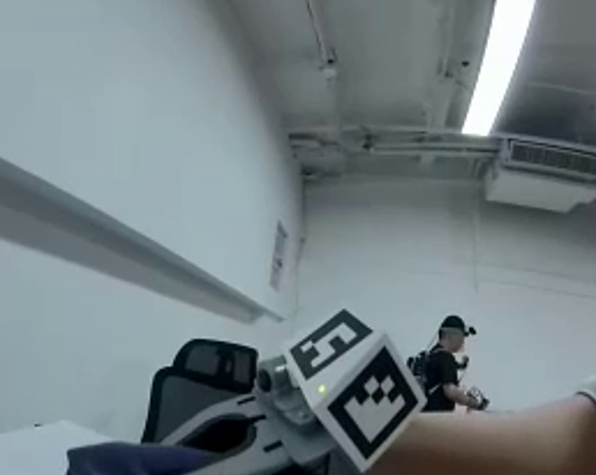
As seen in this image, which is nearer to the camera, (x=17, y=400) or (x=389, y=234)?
(x=17, y=400)

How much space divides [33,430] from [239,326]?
89.97 inches

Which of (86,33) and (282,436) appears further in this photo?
(86,33)

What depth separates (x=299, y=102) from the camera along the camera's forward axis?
113.28 inches

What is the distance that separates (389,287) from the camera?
357.2 centimetres

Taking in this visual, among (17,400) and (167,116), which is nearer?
(17,400)

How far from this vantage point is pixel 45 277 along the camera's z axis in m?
0.842

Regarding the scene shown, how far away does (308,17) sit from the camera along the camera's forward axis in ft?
7.066

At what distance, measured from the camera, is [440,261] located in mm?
3610

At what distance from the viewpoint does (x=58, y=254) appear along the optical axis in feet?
2.963

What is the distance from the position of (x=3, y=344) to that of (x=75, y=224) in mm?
461

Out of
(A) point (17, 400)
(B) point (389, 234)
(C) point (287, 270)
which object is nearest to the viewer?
(A) point (17, 400)

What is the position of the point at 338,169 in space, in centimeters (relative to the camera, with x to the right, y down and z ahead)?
(42.0, -69.2, 384.2)

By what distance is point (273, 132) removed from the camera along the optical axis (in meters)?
2.786

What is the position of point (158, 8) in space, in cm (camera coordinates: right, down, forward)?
(-46.0, -94.1, 125.3)

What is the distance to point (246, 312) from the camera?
262.6cm

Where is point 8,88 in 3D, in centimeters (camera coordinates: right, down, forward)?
(-61.1, -39.4, 61.2)

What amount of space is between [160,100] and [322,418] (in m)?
1.351

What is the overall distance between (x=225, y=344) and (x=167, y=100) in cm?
97.7

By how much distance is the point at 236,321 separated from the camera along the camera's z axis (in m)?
2.438

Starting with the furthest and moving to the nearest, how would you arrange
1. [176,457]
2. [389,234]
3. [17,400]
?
1. [389,234]
2. [17,400]
3. [176,457]

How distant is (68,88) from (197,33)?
0.962 metres

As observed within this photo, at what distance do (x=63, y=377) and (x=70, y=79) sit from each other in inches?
36.96
